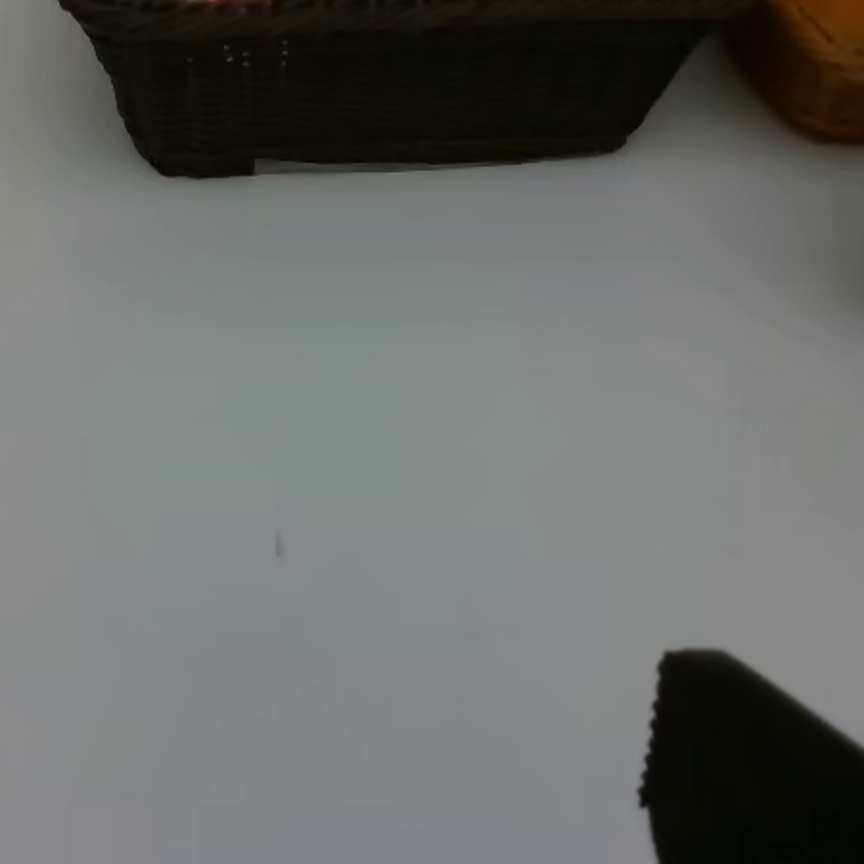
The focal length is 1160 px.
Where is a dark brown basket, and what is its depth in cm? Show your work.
Location: (391, 81)
Edges: (98, 61), (684, 61)
Span in the image = 684 − 98 = 586 px
True span ≈ 25.6 cm
Distance from the camera = focal length × true span / span in the image = 1160 × 25.6 / 586 = 50.7 cm
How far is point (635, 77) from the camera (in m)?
0.522
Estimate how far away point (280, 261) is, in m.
0.535
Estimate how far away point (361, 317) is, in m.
0.517
